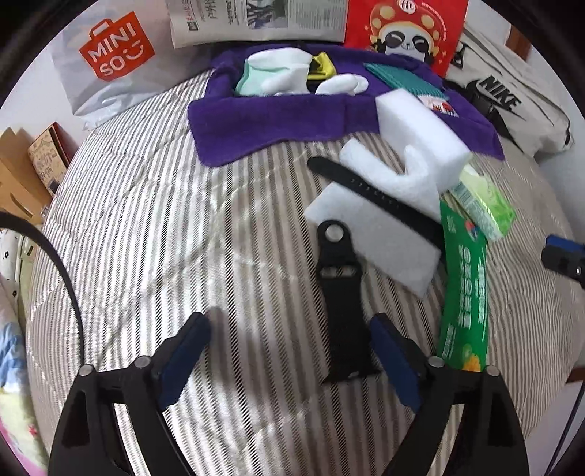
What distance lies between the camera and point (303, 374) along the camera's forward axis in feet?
0.34

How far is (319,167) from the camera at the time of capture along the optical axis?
0.522 ft

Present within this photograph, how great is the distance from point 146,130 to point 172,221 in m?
0.15

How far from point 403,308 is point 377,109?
15.5cm

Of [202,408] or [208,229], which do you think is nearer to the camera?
[202,408]

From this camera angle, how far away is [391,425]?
9.0 cm

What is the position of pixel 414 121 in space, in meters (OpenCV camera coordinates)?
(0.091, -0.096, 0.123)

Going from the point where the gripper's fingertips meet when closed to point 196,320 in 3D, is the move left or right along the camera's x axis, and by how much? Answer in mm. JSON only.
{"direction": "left", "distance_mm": 45}

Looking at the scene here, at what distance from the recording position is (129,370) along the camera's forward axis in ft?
0.19

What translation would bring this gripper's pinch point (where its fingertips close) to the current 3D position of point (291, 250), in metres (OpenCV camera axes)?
(0.002, -0.037, 0.002)

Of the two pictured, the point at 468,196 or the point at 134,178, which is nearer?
the point at 468,196

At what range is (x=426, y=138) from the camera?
11.8 centimetres

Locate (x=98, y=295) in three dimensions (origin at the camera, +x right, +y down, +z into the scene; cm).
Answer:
(-13.8, 3.0, 11.8)

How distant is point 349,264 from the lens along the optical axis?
5.04 inches

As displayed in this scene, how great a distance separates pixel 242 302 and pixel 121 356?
0.301 ft

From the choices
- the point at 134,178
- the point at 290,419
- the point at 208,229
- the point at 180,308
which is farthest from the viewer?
the point at 134,178

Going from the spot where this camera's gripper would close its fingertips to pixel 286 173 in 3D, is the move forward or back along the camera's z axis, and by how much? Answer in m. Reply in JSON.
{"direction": "forward", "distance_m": 0.027}

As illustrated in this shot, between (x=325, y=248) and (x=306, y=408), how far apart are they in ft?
0.30

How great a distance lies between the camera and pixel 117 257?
0.13m

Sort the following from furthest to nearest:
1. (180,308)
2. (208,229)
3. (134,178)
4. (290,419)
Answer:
(134,178) → (208,229) → (180,308) → (290,419)

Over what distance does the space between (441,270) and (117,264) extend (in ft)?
0.75

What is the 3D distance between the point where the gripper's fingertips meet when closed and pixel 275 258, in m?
0.03

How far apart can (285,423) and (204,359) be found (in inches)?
2.20

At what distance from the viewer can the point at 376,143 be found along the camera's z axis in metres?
0.17

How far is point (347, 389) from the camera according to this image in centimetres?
10.1

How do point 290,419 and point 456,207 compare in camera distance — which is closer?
point 290,419

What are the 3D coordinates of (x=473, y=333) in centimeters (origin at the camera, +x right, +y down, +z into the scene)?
(11.9, 5.2, 10.2)
